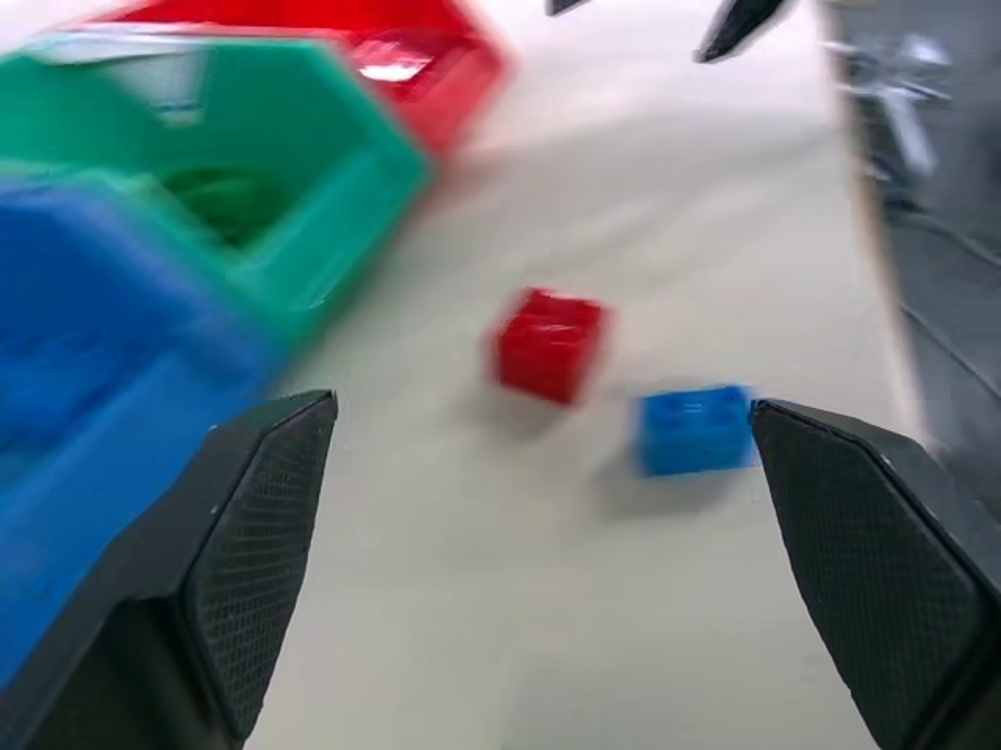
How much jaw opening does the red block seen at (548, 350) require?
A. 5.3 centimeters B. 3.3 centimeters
B
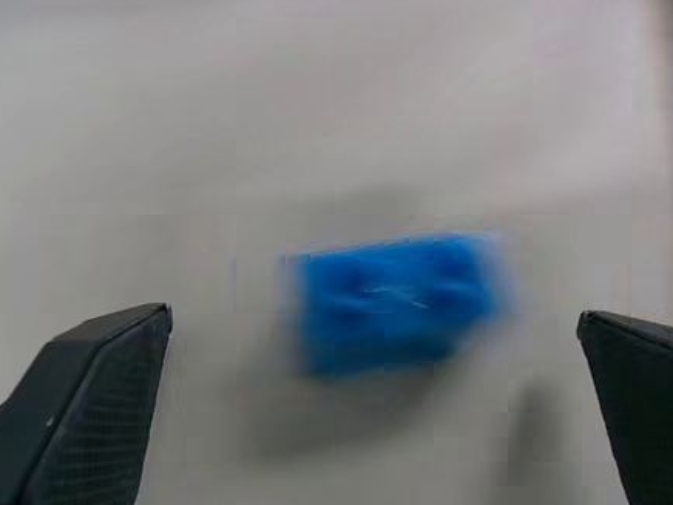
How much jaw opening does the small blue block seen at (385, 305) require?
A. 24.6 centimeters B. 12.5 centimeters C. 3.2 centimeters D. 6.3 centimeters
C
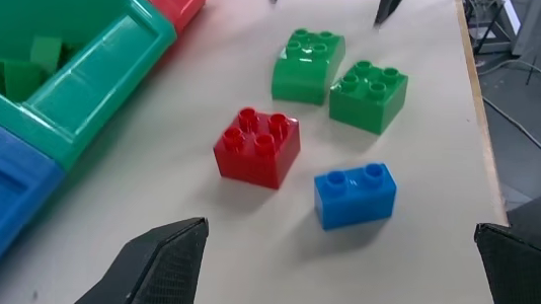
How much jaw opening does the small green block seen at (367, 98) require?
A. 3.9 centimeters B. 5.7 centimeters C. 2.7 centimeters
A
